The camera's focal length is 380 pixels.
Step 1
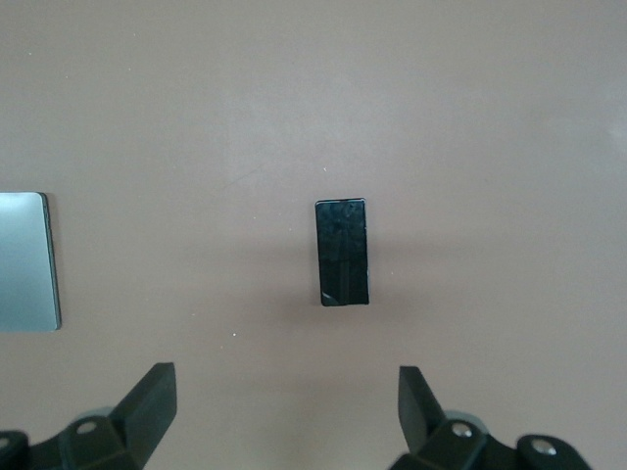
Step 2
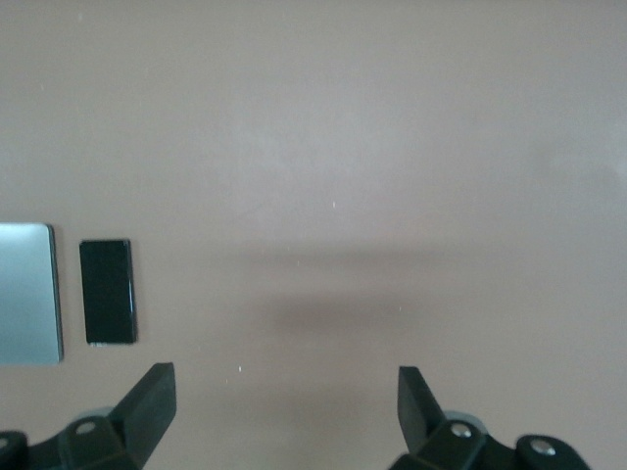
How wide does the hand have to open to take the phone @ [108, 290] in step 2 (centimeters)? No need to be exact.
8
